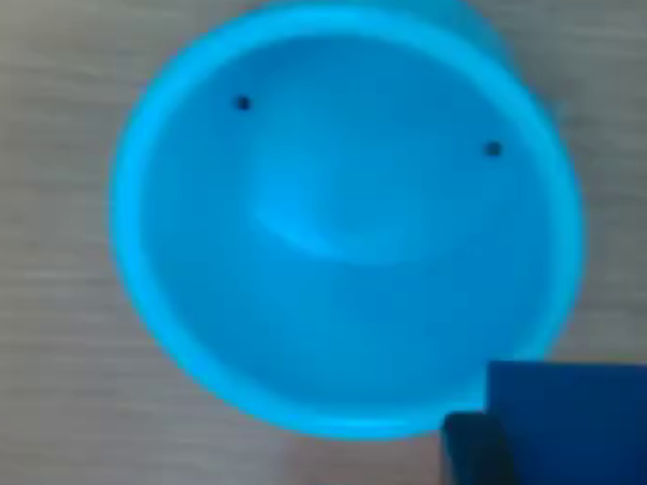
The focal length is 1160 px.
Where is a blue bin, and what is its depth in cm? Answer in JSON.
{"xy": [346, 214], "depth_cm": 31.5}
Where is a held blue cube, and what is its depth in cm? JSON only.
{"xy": [584, 451], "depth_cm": 15.8}
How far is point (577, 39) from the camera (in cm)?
30.2
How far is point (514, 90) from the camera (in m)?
0.23
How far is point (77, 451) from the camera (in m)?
0.36
